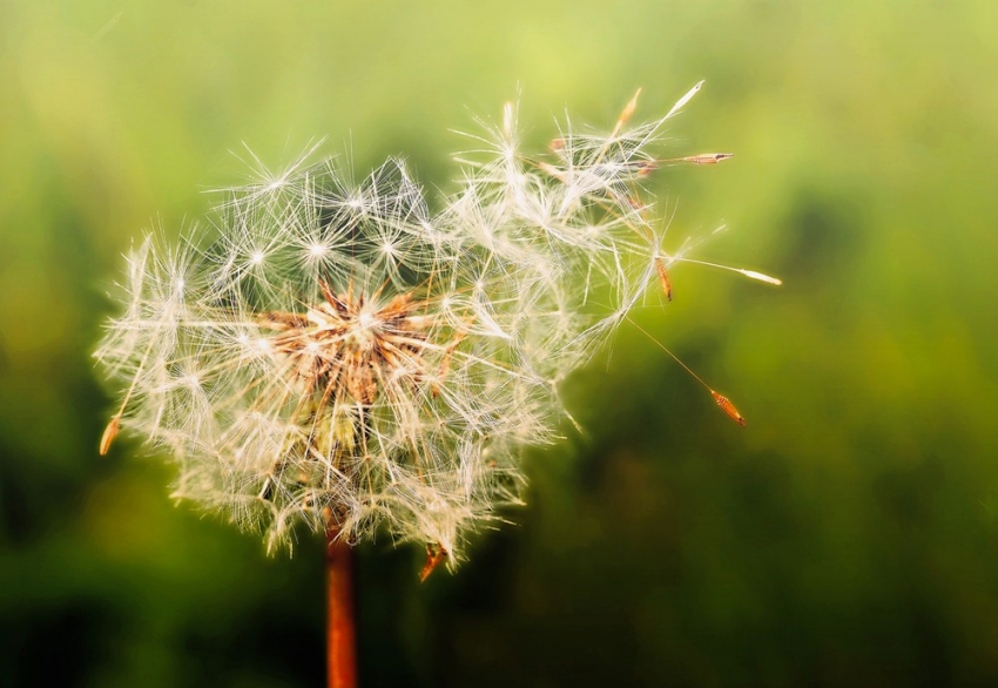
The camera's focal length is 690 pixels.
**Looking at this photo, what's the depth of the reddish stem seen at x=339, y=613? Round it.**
~2 in

